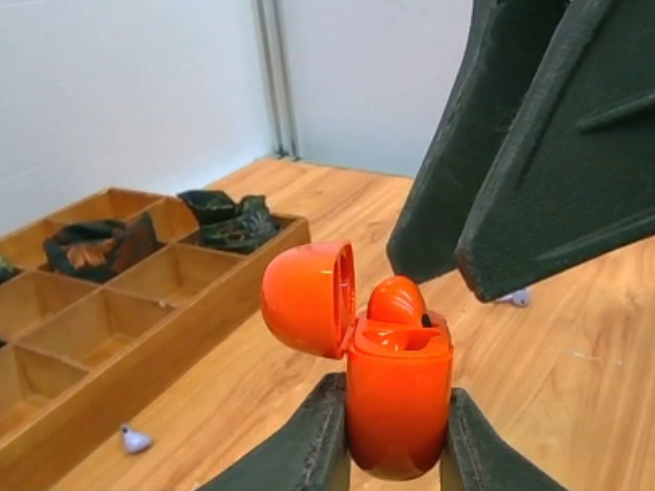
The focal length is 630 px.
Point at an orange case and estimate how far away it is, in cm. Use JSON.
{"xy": [399, 357], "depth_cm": 11.1}
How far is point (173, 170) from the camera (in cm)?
81.1
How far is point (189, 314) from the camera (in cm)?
47.3
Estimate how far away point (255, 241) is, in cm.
56.5
